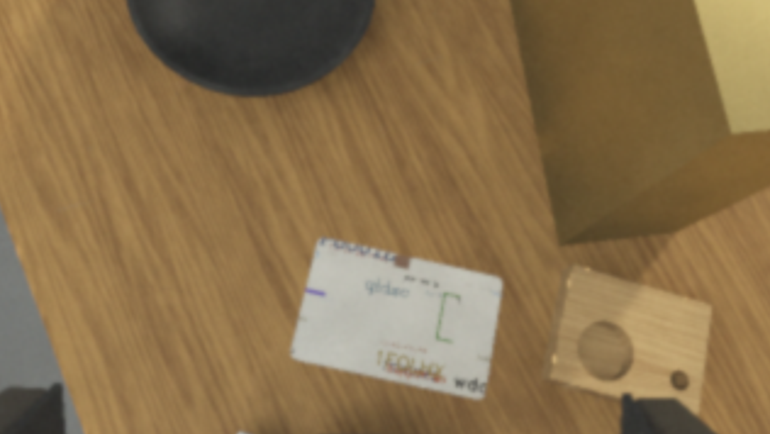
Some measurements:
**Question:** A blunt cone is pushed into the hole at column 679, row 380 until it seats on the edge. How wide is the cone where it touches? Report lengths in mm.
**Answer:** Approx. 9 mm

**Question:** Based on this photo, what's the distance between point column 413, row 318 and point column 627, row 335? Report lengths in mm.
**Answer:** Approx. 94 mm

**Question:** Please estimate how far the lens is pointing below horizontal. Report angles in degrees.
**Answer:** Approx. 75 degrees

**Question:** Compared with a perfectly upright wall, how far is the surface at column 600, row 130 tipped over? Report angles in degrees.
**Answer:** Approx. 0 degrees

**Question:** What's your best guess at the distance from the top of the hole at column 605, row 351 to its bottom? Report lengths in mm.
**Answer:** Approx. 12 mm

